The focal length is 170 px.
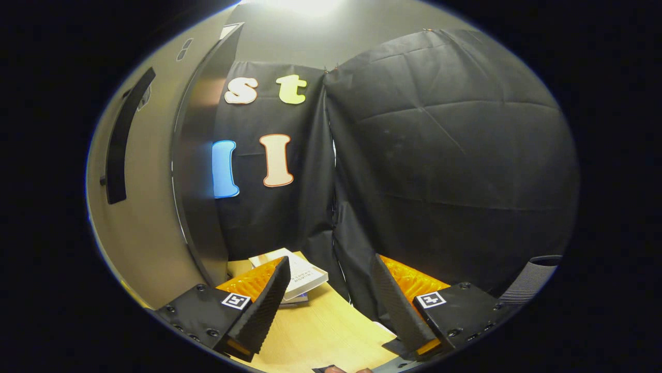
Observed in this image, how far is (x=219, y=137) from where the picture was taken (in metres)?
0.584

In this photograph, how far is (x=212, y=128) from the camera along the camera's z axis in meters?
0.410

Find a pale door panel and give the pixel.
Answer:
[150,243]

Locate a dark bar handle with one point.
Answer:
[124, 140]

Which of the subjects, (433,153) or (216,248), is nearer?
(216,248)

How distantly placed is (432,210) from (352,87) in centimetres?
73.5

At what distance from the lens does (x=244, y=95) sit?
63.3cm

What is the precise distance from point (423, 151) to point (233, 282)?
590mm

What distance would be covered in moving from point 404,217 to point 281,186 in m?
0.605

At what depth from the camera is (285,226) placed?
83.8 cm

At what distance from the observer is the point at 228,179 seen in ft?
2.012

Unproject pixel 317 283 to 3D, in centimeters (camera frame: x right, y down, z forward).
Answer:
(-4.4, 33.1, 43.9)

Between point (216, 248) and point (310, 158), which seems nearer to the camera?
point (216, 248)

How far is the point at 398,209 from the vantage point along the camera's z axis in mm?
606

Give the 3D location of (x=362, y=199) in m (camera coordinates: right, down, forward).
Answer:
(0.144, 0.050, 0.764)

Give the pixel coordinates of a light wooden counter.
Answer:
(320, 331)

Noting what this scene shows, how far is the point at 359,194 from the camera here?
778 millimetres

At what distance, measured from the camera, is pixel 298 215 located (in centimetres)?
89.7

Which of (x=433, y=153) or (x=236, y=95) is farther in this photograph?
(x=236, y=95)

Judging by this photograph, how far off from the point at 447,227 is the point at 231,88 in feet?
3.904
